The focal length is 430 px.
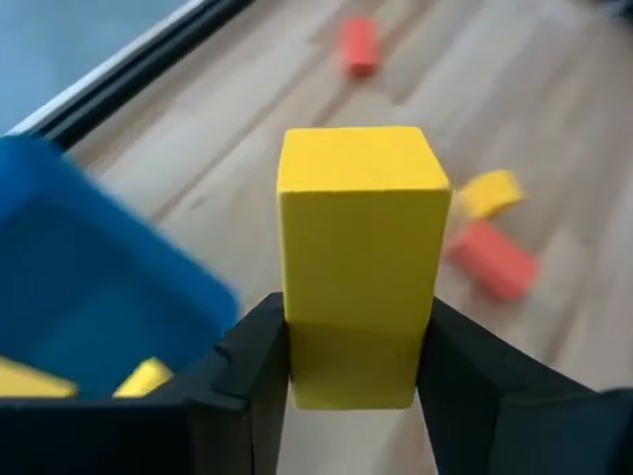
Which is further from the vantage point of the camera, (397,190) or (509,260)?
(509,260)

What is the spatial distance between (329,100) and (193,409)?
38.6 cm

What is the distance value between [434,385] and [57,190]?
1.017ft

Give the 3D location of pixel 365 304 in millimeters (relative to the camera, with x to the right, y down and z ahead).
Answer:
(9, 13, 82)

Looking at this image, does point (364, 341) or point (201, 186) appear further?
point (201, 186)

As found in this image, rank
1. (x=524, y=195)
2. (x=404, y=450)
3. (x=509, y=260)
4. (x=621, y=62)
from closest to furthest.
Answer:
(x=404, y=450) < (x=509, y=260) < (x=524, y=195) < (x=621, y=62)

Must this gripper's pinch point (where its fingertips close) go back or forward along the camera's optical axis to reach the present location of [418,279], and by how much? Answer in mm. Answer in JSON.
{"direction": "back", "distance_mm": 31}

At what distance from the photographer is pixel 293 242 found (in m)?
0.075

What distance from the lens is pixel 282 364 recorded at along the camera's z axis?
0.089m

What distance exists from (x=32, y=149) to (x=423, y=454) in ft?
1.069

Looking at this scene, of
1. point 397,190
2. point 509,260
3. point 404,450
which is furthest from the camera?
point 509,260

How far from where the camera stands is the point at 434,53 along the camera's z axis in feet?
1.469

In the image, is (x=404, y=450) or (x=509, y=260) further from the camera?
(x=509, y=260)

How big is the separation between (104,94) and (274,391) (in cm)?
33.3

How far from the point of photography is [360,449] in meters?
0.286

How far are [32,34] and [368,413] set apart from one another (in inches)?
47.71

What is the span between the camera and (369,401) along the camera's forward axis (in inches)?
3.81

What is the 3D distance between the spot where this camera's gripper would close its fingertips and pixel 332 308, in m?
0.028

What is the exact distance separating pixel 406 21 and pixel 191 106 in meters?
0.253

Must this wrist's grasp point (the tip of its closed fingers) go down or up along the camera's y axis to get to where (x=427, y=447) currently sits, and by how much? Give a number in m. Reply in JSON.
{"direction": "down", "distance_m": 0.125}

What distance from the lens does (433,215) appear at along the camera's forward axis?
72 mm

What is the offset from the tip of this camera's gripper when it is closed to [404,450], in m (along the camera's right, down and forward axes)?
(0.051, 0.126, 0.181)

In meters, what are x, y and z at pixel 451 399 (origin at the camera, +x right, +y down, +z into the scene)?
(0.024, 0.029, 0.076)

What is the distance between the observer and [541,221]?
38.7 cm

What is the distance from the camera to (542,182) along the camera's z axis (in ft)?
1.329

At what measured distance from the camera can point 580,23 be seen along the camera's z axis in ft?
1.681

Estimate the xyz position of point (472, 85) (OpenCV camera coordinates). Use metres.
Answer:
(0.160, -0.156, 0.439)
